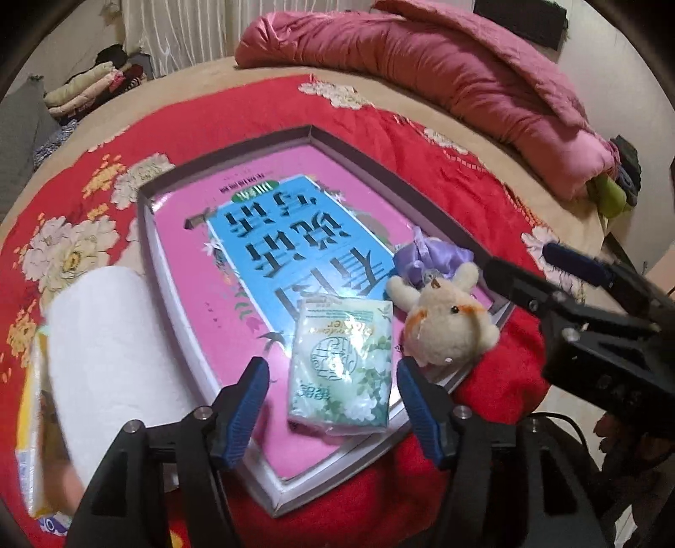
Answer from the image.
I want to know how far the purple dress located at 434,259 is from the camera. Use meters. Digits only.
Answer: 0.17
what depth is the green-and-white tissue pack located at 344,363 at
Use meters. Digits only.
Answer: 0.13
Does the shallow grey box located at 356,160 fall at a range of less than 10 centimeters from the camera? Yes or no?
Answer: No
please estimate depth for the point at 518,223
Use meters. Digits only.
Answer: 0.26
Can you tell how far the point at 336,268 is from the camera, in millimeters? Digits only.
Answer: 197
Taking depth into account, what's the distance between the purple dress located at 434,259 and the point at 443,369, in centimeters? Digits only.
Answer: 8
